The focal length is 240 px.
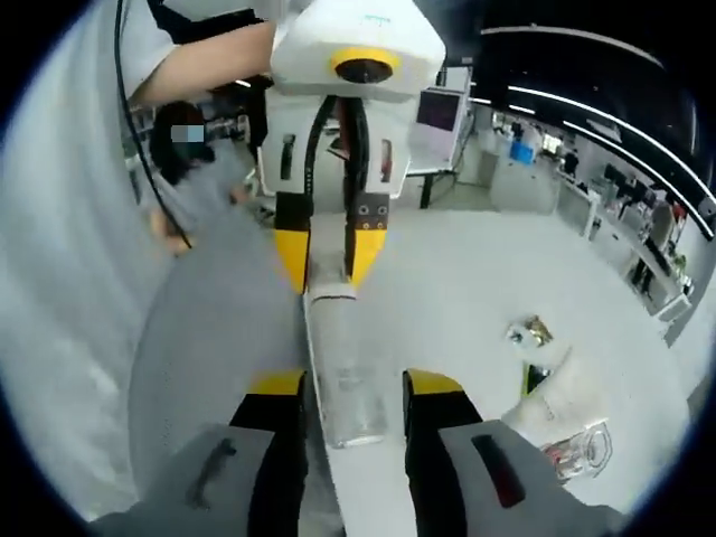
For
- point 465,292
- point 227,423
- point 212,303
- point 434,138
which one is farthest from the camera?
point 434,138

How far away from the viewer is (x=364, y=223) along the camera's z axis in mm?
143

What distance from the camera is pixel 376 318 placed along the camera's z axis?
1.149ft

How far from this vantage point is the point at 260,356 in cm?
28.7

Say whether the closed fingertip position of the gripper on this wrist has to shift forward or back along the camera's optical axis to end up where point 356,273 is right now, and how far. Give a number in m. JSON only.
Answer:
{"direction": "forward", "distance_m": 0.030}

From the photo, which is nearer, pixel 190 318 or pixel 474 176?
pixel 190 318

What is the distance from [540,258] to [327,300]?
0.674m

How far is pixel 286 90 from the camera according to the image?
9.1 centimetres

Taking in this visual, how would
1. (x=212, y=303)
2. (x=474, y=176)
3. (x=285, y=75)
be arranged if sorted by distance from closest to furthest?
(x=285, y=75) → (x=212, y=303) → (x=474, y=176)

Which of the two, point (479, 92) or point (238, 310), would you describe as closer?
point (238, 310)

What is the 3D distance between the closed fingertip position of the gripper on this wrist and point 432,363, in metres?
0.202

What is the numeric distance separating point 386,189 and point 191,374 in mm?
328

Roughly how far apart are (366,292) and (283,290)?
0.139 meters

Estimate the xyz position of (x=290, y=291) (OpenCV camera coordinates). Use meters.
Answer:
(-0.108, 0.037, 0.386)

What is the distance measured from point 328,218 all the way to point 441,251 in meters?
0.286

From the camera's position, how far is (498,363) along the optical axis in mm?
286

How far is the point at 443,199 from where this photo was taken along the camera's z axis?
265.2 cm

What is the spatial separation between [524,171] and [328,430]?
297.7 centimetres

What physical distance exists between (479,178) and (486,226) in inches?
126.60

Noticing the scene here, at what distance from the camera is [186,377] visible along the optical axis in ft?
0.785

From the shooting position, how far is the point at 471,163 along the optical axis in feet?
10.145

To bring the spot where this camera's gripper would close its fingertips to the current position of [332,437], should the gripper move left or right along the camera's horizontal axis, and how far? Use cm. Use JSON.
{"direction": "left", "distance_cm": 2.1}

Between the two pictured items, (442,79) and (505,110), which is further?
(505,110)

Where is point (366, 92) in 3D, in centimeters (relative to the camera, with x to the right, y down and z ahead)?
(0.6, -9.0, 9.6)

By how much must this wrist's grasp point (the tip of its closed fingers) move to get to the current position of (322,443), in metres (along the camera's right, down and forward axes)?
(-0.046, 0.135, 0.078)

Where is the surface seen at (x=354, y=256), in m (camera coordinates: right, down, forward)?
(0.000, -0.008, 0.152)

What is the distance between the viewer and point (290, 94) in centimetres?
9.7
